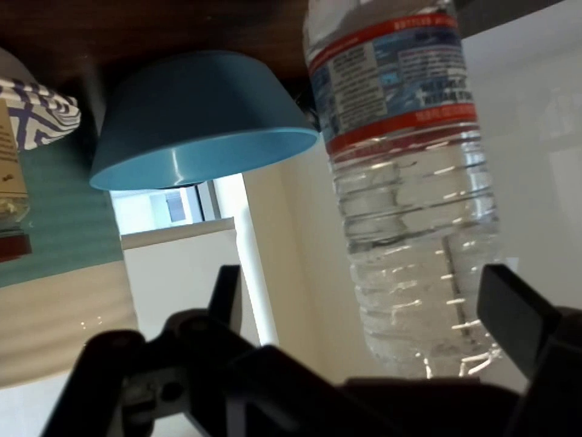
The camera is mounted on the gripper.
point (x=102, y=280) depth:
34.1 centimeters
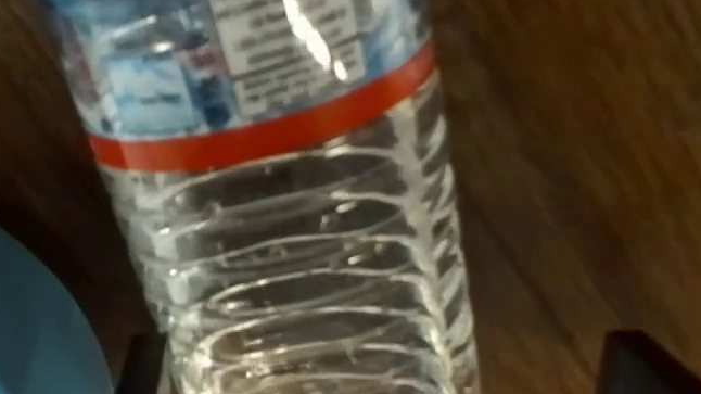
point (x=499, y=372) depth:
20.2 centimeters
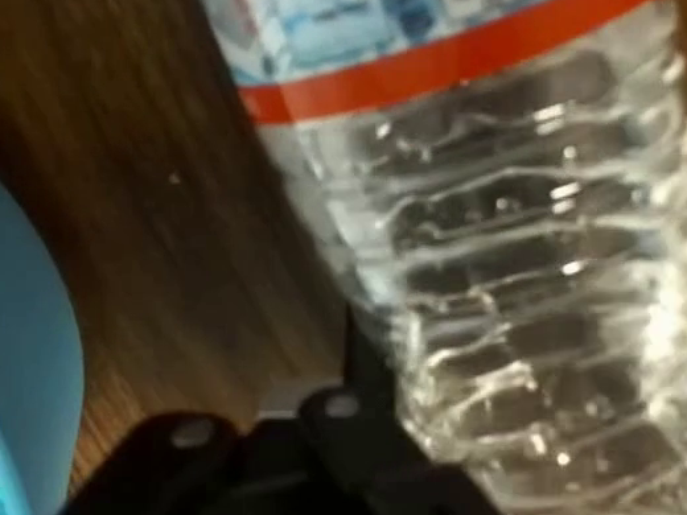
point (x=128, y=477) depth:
11.1 centimeters
